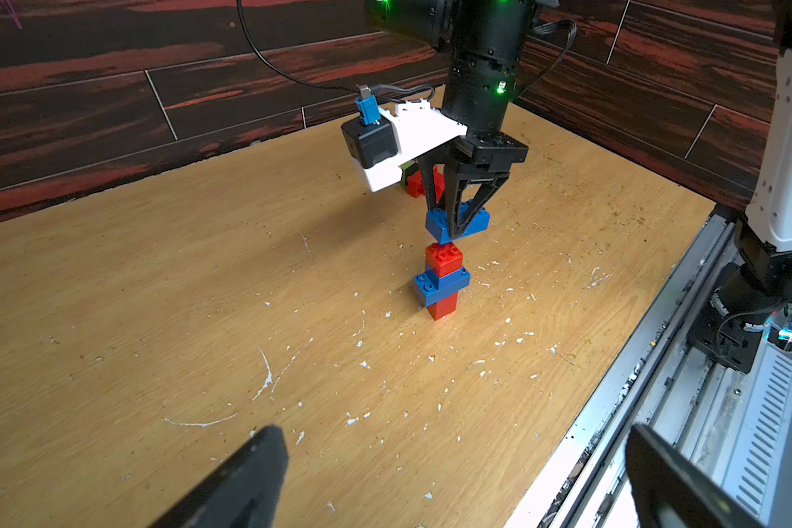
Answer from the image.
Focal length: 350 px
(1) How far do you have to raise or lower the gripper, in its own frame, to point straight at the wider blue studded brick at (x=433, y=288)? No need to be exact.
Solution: For the arm to point straight at the wider blue studded brick at (x=433, y=288), its up/down shift in the gripper's own frame is 0.14 m down.
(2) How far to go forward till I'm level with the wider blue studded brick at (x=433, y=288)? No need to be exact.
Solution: The wider blue studded brick at (x=433, y=288) is 0.27 m ahead.
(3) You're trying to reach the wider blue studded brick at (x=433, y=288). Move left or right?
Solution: Left, I think.
